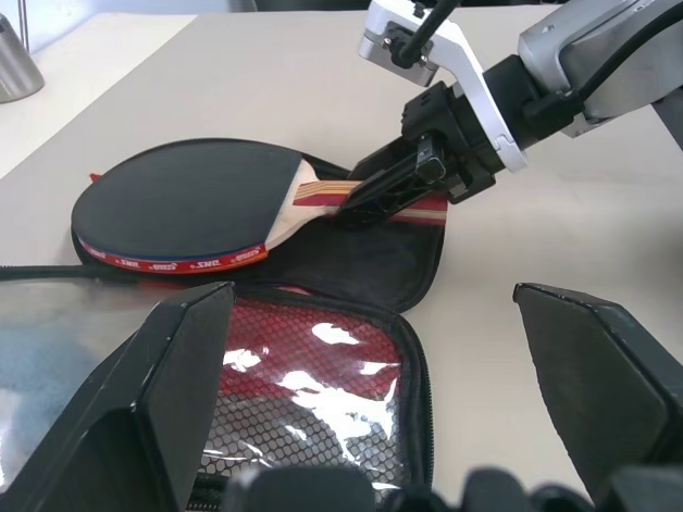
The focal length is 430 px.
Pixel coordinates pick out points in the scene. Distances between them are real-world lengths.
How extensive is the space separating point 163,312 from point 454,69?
190mm

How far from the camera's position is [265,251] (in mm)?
250

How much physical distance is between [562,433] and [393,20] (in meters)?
0.191

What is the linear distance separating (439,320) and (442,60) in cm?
13.9

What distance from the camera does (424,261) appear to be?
0.269 m

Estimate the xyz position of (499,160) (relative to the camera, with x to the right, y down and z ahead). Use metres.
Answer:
(0.085, -0.051, 0.229)

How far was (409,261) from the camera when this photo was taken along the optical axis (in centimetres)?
27.0

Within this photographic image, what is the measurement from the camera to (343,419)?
0.633 feet

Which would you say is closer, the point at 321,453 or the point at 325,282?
the point at 321,453

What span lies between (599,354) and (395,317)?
15.6cm

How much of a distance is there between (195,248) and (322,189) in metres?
0.088

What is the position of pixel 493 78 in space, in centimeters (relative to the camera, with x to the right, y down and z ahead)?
(7.8, -9.2, 22.0)

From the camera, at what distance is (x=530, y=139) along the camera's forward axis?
223mm

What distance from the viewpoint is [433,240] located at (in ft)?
0.911

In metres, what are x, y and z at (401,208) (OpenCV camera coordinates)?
(0.037, -0.029, 0.262)

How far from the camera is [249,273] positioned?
265 millimetres

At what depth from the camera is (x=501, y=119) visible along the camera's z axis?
0.699 feet

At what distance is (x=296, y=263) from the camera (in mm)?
275

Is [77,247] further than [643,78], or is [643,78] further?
[77,247]

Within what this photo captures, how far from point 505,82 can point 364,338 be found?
5.92 inches

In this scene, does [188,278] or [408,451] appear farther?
[188,278]
